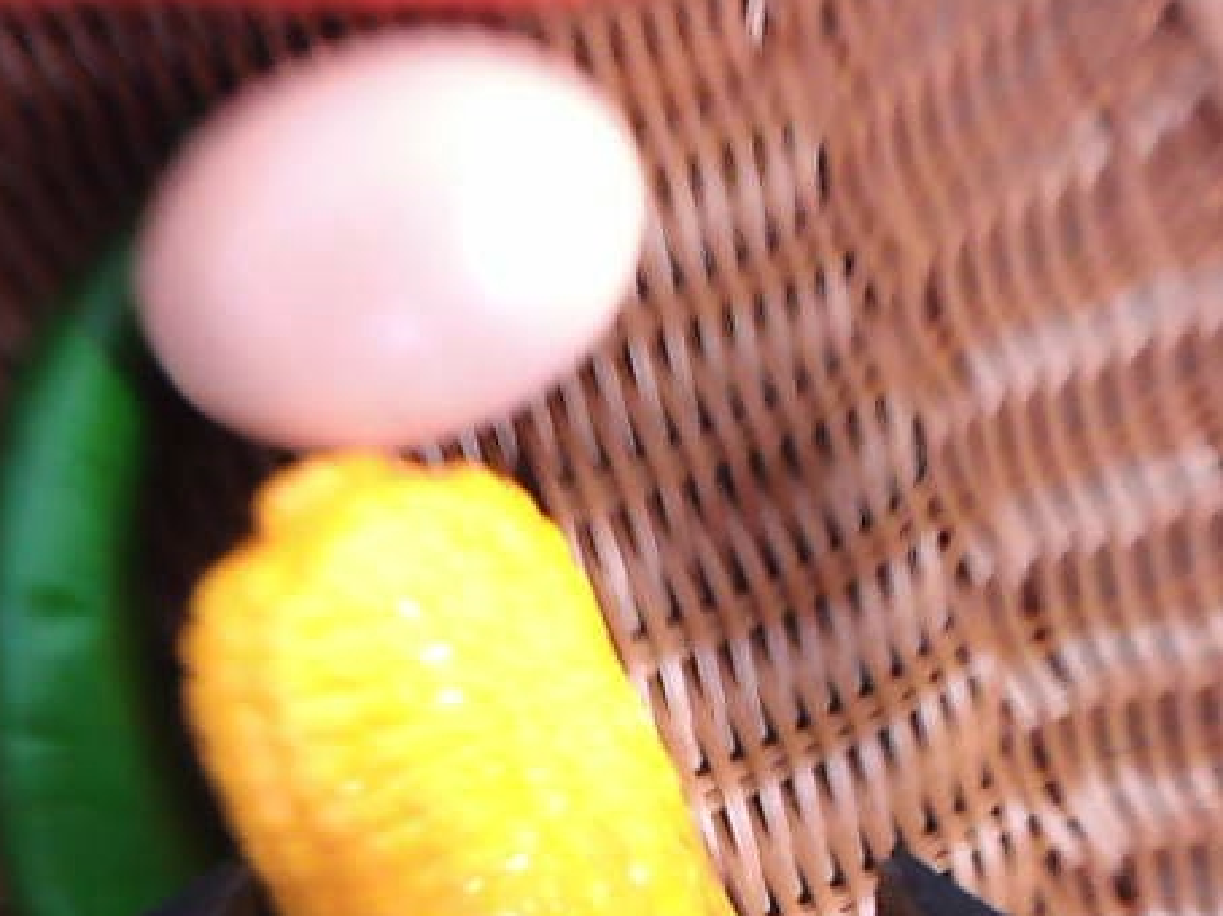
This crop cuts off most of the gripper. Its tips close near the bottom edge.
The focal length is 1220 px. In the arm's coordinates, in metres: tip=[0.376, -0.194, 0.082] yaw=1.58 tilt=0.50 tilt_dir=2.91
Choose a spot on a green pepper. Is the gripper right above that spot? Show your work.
Green pepper: pixel (98, 817)
Where the gripper would land: (572, 885)
Gap right in the image ≈ -0.053 m
Gap up in the image ≈ 0.006 m
Image right, in the arm's axes = (cos(yaw), sin(yaw)) = (cos(1.58), sin(1.58)) = (-0.009, 1.000)
Image up, in the arm's axes = (-sin(yaw), cos(yaw)) = (-1.000, -0.009)
Move = gap right · image right + gap up · image up = -0.053 · (-0.009, 1.000) + 0.006 · (-1.000, -0.009) = (-0.006, -0.053) m
New position = tip + move = (0.376, -0.194) + (-0.006, -0.053) = (0.370, -0.247) m
Distance to move = √((-0.006)² + (-0.053)²) = 0.053 m
Lined up (within 0.02 m)? 0.053 ≥ 0.02, so no
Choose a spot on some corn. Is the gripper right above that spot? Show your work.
Corn: pixel (451, 790)
Where the gripper would land: (572, 885)
Gap right in the image ≈ -0.013 m
Gap up in the image ≈ 0.010 m
Image right, in the arm's axes = (cos(yaw), sin(yaw)) = (cos(1.58), sin(1.58)) = (-0.009, 1.000)
Image up, in the arm's axes = (-sin(yaw), cos(yaw)) = (-1.000, -0.009)
Move = gap right · image right + gap up · image up = -0.013 · (-0.009, 1.000) + 0.010 · (-1.000, -0.009) = (-0.010, -0.013) m
New position = tip + move = (0.376, -0.194) + (-0.010, -0.013) = (0.366, -0.207) m
Distance to move = √((-0.010)² + (-0.013)²) = 0.016 m
Lined up (within 0.02 m)? 0.016 < 0.02, so yes
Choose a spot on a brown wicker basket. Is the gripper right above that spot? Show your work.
Brown wicker basket: pixel (976, 462)
Where the gripper would land: (572, 885)
Gap right in the image ≈ 0.067 m
Gap up in the image ≈ 0.056 m
Image right, in the arm's axes = (cos(yaw), sin(yaw)) = (cos(1.58), sin(1.58)) = (-0.009, 1.000)
Image up, in the arm's axes = (-sin(yaw), cos(yaw)) = (-1.000, -0.009)
Move = gap right · image right + gap up · image up = 0.067 · (-0.009, 1.000) + 0.056 · (-1.000, -0.009) = (-0.057, 0.066) m
New position = tip + move = (0.376, -0.194) + (-0.057, 0.066) = (0.319, -0.128) m
Distance to move = √((-0.057)² + 0.066²) = 0.087 m
Lined up (within 0.02 m)? 0.087 ≥ 0.02, so no
